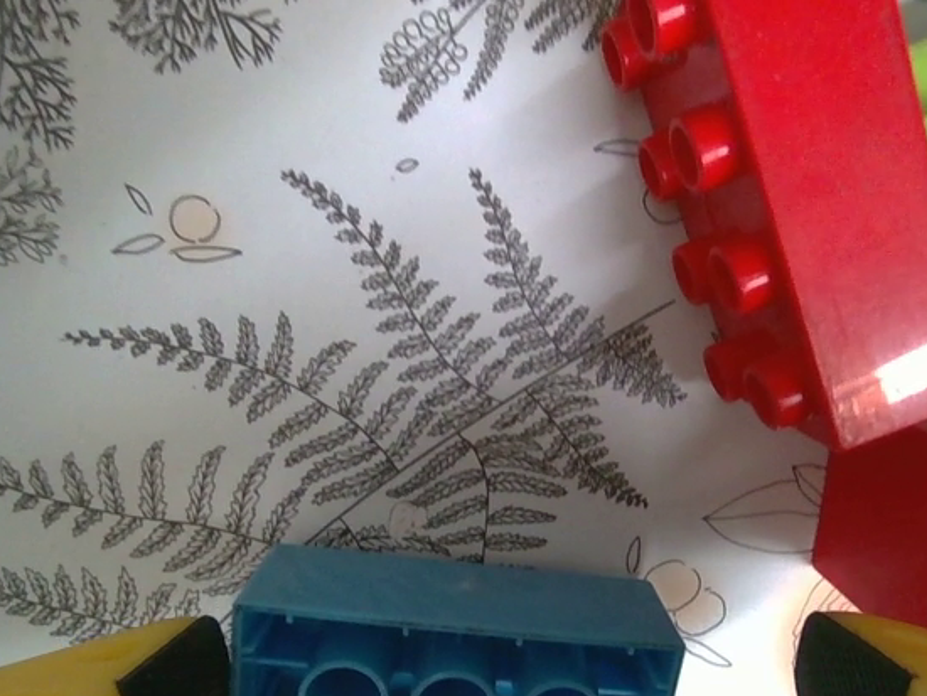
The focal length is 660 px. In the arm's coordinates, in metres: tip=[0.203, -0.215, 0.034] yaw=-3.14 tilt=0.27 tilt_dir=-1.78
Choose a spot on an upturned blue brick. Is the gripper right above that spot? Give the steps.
Upturned blue brick: at (457, 691)
Spot straight below the gripper: (510, 629)
Error right in the picture ≈ -0.009 m
Error up in the picture ≈ -0.014 m
Picture right, in the arm's axes = (cos(yaw), sin(yaw)) = (cos(-3.14), sin(-3.14)) = (-1.000, -0.002)
Picture up, in the arm's axes = (-sin(yaw), cos(yaw)) = (0.002, -1.000)
Move = error right * picture right + error up * picture up = -0.009 * (-1.000, -0.002) + (-0.014) * (0.002, -1.000) = (0.009, 0.014) m
Target = tip + move = (0.203, -0.215) + (0.009, 0.014) = (0.212, -0.201) m
Distance to move = sqrt(0.009^2 + 0.014^2) = 0.017 m
Lined up (within 0.02 m)? 0.017 < 0.02, so yes
